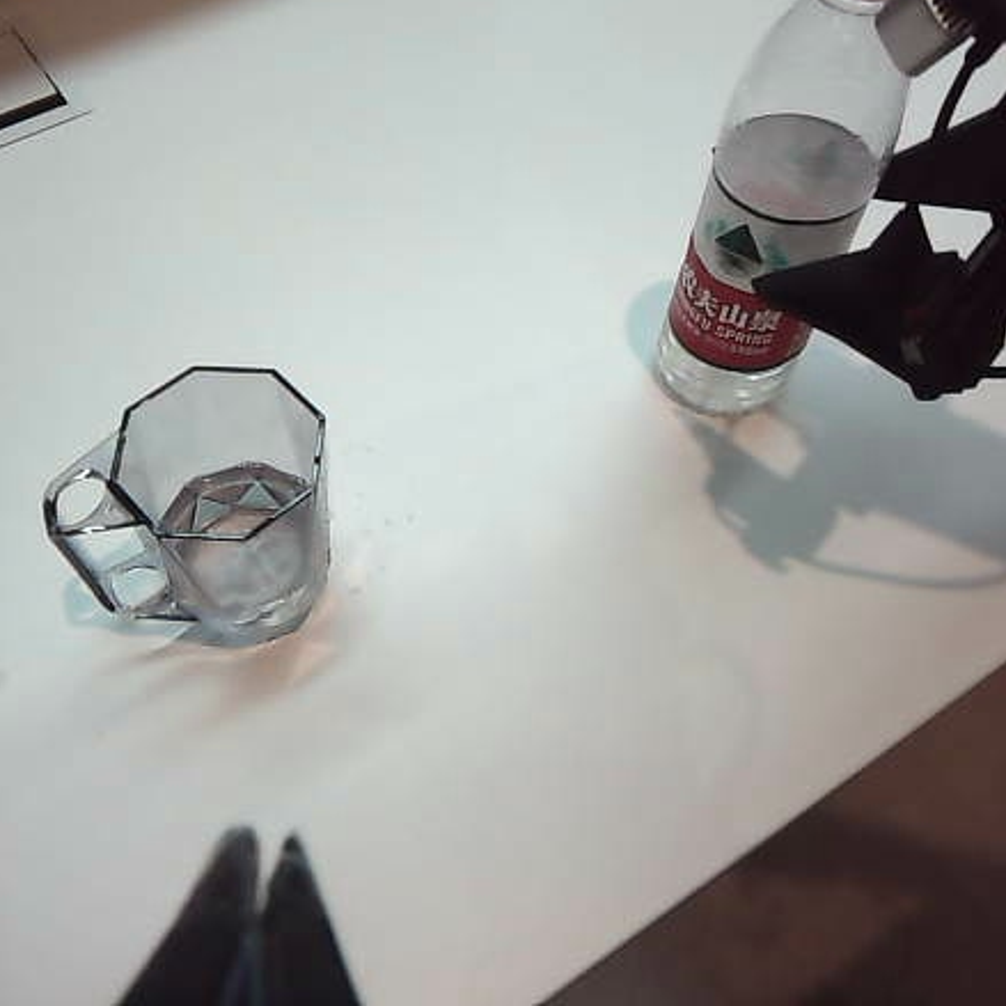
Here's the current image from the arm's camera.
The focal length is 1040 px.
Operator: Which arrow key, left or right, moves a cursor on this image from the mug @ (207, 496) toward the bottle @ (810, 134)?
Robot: right
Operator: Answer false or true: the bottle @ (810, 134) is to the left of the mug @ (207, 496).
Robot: false
